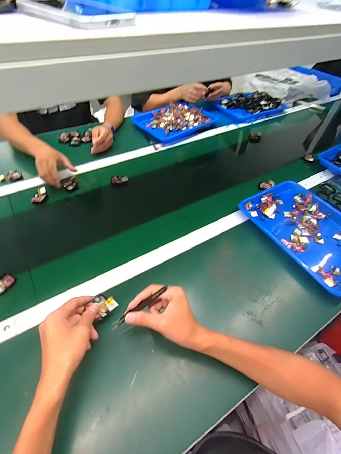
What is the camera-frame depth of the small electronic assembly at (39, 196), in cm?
66.4
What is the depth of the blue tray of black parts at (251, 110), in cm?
114.2
